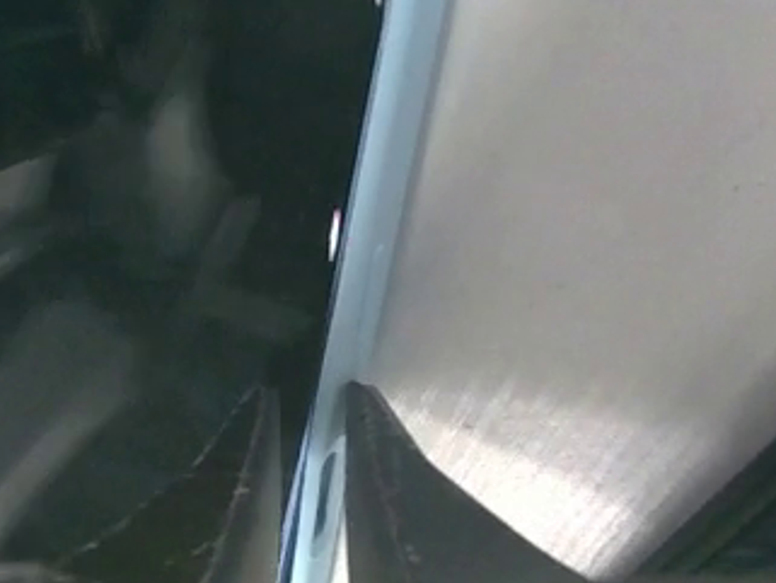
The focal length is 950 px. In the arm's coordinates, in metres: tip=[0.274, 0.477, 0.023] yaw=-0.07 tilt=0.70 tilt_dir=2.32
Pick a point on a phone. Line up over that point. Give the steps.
Phone: pixel (204, 8)
Spot straight below the gripper: (312, 404)
Offset right in the picture ≈ -0.012 m
Offset up in the picture ≈ 0.061 m
Picture right, in the arm's axes = (cos(yaw), sin(yaw)) = (cos(-0.07), sin(-0.07)) = (0.998, -0.070)
Picture up, in the arm's axes = (-sin(yaw), cos(yaw)) = (0.070, 0.998)
Move = offset right × picture right + offset up × picture up = -0.012 × (0.998, -0.070) + 0.061 × (0.070, 0.998) = (-0.008, 0.062) m
Goal = tip + move = (0.274, 0.477) + (-0.008, 0.062) = (0.266, 0.539) m
Distance to move = √((-0.008)² + 0.062²) = 0.063 m
Lined up to begin with (within 0.02 m)? 0.063 ≥ 0.02, so no
